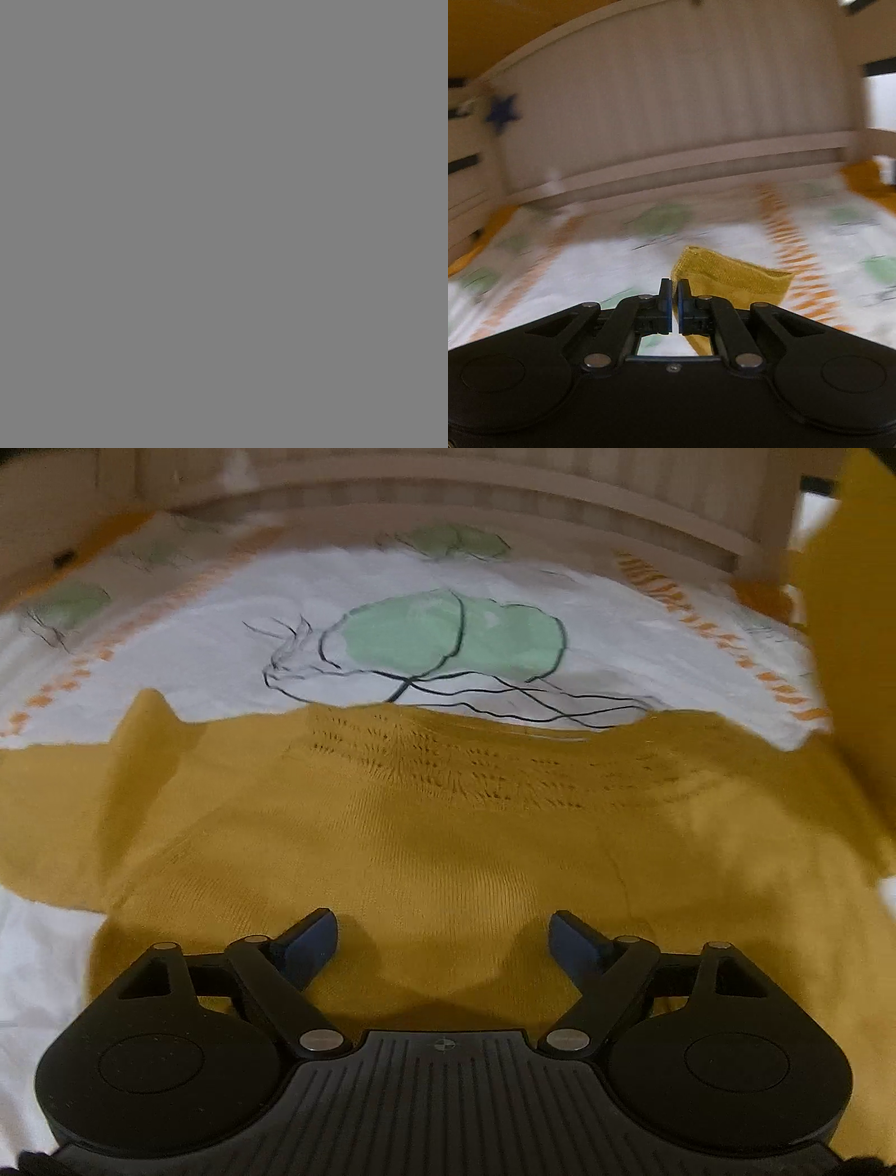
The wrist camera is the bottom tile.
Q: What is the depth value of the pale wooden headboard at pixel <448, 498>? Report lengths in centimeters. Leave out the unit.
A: 82.0
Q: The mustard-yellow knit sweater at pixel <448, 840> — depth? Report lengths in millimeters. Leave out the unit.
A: 167
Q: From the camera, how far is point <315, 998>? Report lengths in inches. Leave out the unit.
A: 4.6
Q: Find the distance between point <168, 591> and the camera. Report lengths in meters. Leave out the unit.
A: 0.502
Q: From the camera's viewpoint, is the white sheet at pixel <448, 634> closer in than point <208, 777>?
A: No.
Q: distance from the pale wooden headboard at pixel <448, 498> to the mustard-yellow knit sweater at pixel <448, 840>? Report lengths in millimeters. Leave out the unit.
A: 1054
